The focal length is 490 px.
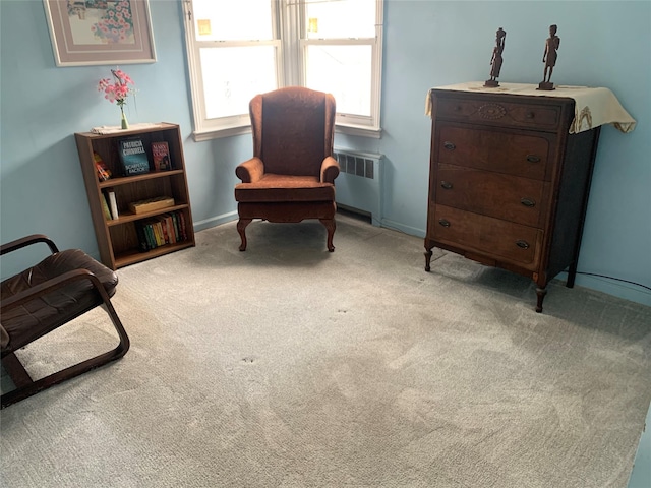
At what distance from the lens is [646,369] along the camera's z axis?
2223 mm

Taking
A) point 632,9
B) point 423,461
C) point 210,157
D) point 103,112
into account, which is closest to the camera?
point 423,461

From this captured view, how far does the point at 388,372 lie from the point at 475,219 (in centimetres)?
112

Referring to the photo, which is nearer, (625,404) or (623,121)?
(625,404)

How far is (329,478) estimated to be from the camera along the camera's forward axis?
5.61 ft

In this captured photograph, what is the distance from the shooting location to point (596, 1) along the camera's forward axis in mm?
2551

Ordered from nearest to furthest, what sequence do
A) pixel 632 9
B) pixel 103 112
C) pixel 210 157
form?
1. pixel 632 9
2. pixel 103 112
3. pixel 210 157

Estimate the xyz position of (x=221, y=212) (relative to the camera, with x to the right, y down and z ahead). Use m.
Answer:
(-0.89, -0.27, 4.20)

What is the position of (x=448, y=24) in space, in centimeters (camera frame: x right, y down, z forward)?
(80, -143, 321)

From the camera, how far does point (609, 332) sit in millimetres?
2508

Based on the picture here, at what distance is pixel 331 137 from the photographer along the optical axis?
3779 millimetres

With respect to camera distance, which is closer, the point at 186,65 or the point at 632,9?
the point at 632,9

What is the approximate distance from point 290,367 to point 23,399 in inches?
45.7

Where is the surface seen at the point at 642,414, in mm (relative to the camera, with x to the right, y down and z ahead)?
(1261, 678, 1954)

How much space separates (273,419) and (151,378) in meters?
0.65

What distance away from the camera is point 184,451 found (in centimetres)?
184

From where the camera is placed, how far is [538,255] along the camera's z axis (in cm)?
264

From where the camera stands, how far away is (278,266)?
3.36m

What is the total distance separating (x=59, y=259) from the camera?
2.54 m

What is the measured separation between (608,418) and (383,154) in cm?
249

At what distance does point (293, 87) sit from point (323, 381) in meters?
2.56

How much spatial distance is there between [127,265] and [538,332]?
8.68 ft

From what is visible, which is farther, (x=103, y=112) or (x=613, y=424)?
(x=103, y=112)
